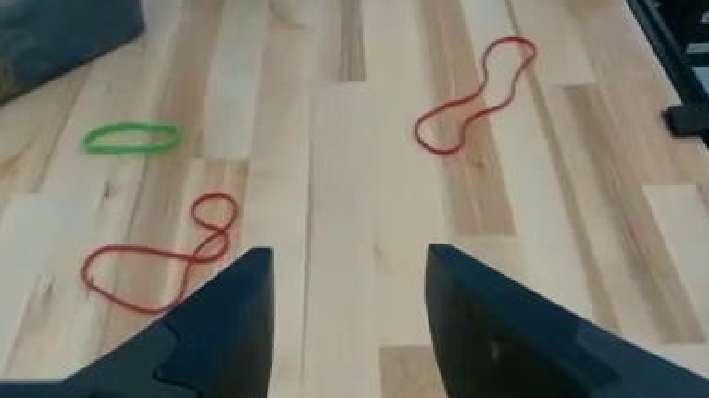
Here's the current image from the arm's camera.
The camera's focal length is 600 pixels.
Query: I'd like to know the distance between the surface at (152,160) and the surface at (100,208). Tell me briefly.
Result: I'd say 0.053 m.
Query: I'd like to know the distance between the surface at (160,8) and the surface at (278,173). Tell me briefly.
Result: I'd say 0.254 m.
Query: I'd like to know the distance between the surface at (191,199) and the surface at (411,152). Tell me briefly.
Result: I'd say 0.161 m.
